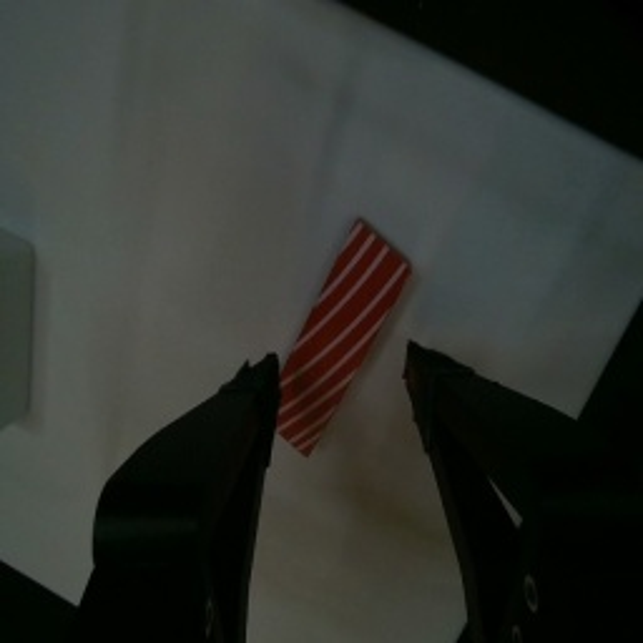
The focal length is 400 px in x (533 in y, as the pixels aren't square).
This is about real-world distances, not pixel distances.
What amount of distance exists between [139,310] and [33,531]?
0.14m

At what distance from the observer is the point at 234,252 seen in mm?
164

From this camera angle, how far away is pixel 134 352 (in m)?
0.18

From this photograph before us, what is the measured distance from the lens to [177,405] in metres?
0.19

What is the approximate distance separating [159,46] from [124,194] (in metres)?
0.05

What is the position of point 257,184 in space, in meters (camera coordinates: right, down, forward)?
(-0.025, -0.041, 0.156)

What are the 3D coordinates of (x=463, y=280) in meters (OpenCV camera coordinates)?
(0.053, -0.012, 0.147)

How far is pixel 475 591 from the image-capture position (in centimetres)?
10.0

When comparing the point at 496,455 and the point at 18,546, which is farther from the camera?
the point at 18,546

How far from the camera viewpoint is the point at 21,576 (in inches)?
9.33

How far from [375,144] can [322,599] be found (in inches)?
6.25

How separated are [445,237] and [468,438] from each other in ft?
0.22

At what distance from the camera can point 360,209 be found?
0.15m

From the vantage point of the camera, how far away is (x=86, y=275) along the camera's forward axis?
18.2cm

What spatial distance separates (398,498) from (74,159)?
18.0 cm

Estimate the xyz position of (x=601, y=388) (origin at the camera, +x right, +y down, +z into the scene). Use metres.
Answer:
(0.105, 0.018, 0.146)

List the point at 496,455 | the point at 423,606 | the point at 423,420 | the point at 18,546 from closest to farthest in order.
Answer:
1. the point at 496,455
2. the point at 423,420
3. the point at 423,606
4. the point at 18,546

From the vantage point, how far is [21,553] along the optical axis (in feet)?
0.77

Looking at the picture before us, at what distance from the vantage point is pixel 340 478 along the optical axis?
176mm

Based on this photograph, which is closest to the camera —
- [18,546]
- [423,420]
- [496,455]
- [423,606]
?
[496,455]

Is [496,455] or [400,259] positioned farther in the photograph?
[400,259]

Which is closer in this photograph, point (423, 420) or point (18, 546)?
point (423, 420)

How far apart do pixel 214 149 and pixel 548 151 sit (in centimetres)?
12.2
